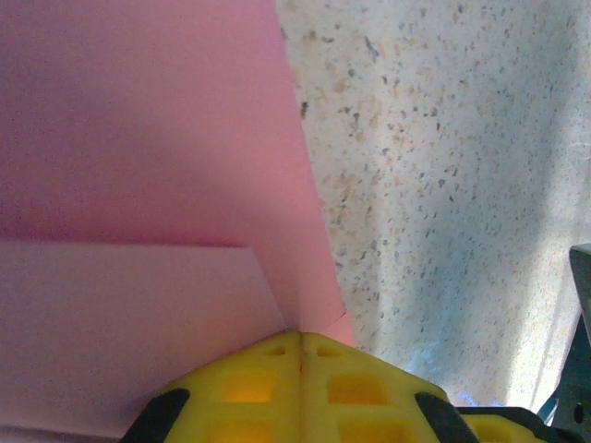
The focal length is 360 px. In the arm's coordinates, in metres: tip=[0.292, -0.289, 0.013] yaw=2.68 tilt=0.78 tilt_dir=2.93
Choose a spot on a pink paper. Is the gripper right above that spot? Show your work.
Pink paper: pixel (105, 322)
Where the gripper would land: (295, 350)
Error right in the picture ≈ -0.042 m
Error up in the picture ≈ 0.027 m
Picture right, in the arm's axes = (cos(yaw), sin(yaw)) = (cos(2.68), sin(2.68)) = (-0.895, 0.445)
Picture up, in the arm's axes = (-sin(yaw), cos(yaw)) = (-0.445, -0.895)
Move = error right × picture right + error up × picture up = -0.042 × (-0.895, 0.445) + 0.027 × (-0.445, -0.895) = (0.026, -0.043) m
Target = tip + move = (0.292, -0.289) + (0.026, -0.043) = (0.318, -0.332) m
Length of the move = √(0.026² + (-0.043)²) = 0.050 m
Lined up (within 0.02 m)? 0.050 ≥ 0.02, so no
